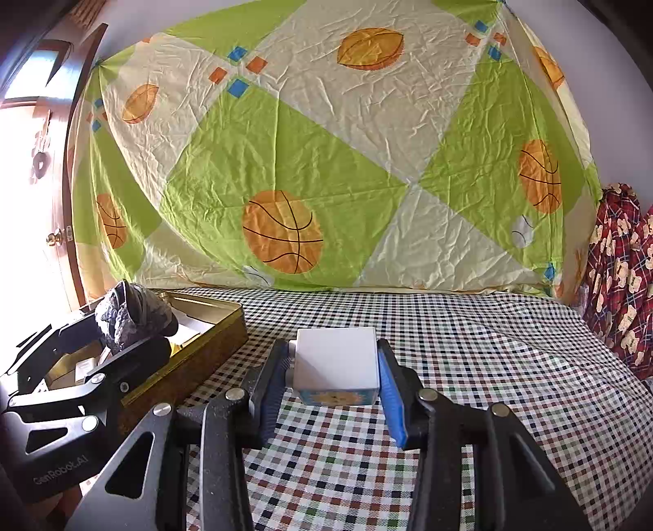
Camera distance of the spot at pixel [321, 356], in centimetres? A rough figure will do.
Its depth is about 11 cm.
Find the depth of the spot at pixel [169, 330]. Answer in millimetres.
That's 123 mm.
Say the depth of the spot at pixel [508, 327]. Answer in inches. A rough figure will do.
Estimated at 13 in.
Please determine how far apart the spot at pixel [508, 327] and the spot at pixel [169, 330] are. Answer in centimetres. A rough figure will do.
Around 43 cm.
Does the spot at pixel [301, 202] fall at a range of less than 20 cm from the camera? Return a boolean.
false
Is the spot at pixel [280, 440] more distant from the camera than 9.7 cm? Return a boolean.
true
